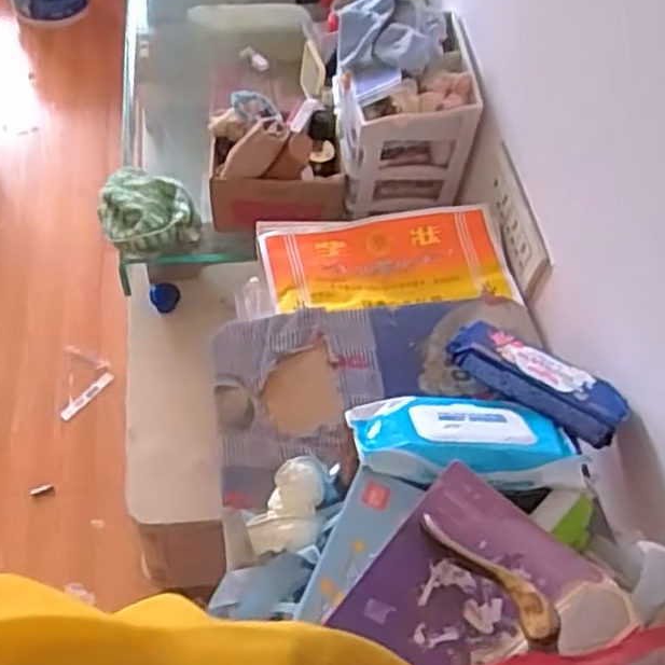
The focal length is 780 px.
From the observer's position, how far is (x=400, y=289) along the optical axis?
2.993 ft

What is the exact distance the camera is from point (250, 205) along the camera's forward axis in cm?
109.2

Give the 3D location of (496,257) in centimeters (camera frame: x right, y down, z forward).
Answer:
(19.3, -8.9, 94.1)

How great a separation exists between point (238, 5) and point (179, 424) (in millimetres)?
928

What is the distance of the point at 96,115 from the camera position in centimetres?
196.2

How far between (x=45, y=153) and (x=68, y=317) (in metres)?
0.47

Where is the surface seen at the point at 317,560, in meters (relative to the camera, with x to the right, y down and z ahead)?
(-0.012, 0.173, 0.591)

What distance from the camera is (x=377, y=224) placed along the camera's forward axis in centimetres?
94.4

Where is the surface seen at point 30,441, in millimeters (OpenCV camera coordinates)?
(-572, 207, 1434)

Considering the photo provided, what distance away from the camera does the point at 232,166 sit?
1.06 metres

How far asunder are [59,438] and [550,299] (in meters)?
1.04

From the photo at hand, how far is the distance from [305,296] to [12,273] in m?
1.04

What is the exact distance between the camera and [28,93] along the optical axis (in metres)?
2.02

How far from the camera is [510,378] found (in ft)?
2.30

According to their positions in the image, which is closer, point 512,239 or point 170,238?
point 512,239

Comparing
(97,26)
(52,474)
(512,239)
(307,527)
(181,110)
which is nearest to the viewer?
(307,527)

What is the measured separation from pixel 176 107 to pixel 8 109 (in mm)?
639

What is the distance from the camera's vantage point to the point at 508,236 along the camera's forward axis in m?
0.93

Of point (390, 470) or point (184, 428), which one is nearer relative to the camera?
point (390, 470)

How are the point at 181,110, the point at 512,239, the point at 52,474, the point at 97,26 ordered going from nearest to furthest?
the point at 512,239 < the point at 52,474 < the point at 181,110 < the point at 97,26

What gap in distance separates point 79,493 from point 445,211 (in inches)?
34.14

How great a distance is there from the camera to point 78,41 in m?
1.97

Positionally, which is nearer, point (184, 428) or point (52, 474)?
point (184, 428)
